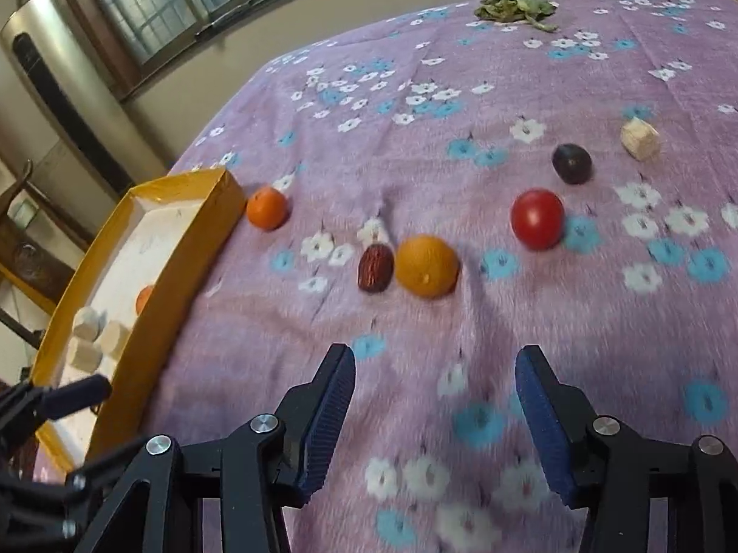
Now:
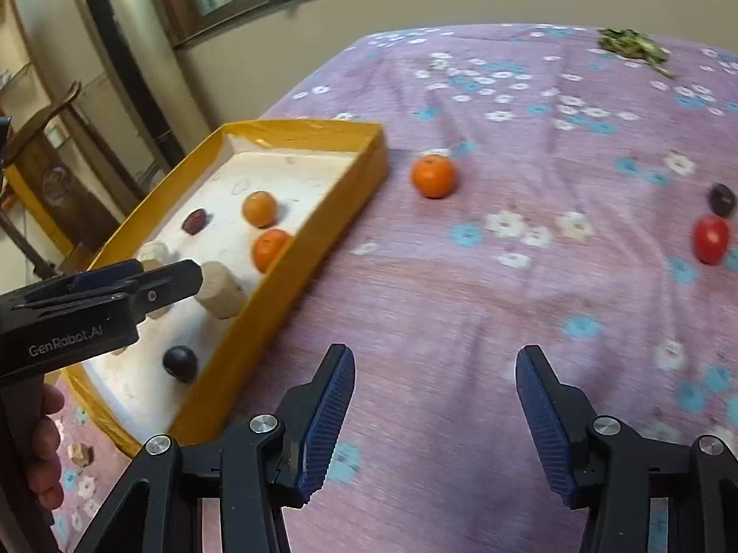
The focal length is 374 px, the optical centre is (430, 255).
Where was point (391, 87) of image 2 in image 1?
[268, 116]
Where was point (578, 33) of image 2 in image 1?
[460, 9]
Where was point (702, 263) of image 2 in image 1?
[530, 250]
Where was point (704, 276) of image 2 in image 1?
[530, 267]
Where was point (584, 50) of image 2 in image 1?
[460, 26]
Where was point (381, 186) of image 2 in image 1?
[237, 224]
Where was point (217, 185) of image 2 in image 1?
[131, 246]
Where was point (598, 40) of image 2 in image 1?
[476, 12]
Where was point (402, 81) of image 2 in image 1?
[277, 107]
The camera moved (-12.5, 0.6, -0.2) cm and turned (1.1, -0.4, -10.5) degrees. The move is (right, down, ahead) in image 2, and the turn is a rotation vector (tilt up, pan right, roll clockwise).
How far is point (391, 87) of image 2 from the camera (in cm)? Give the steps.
In image 1: (268, 116)
Lens distortion: too large to triangulate
Depth by eye ≈ 44.9 cm
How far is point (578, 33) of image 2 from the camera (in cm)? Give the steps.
In image 1: (460, 9)
Lens distortion: too large to triangulate
Depth by eye ≈ 49.8 cm
